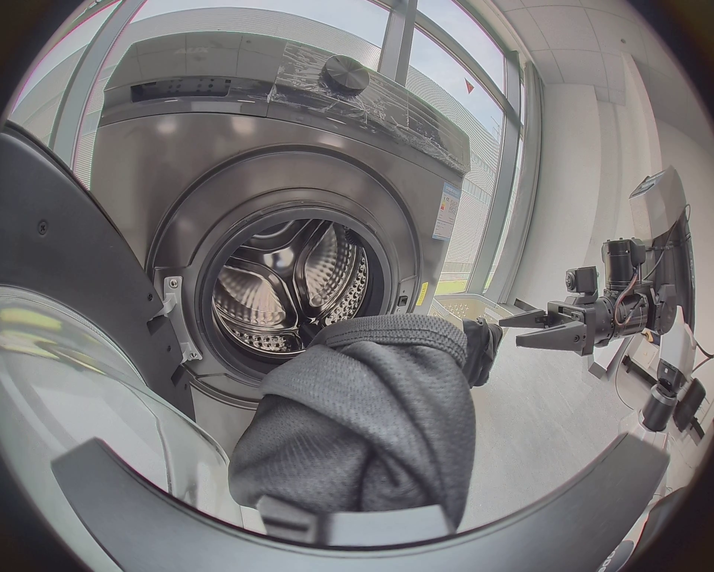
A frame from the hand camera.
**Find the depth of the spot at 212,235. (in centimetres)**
That's 18.6cm.

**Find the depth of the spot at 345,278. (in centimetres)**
That's 67.0cm.

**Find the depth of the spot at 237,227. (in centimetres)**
That's 19.7cm.

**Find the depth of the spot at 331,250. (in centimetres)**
That's 61.1cm.

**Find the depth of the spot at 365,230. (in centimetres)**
That's 28.2cm.

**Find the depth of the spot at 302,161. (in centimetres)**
That's 20.2cm.

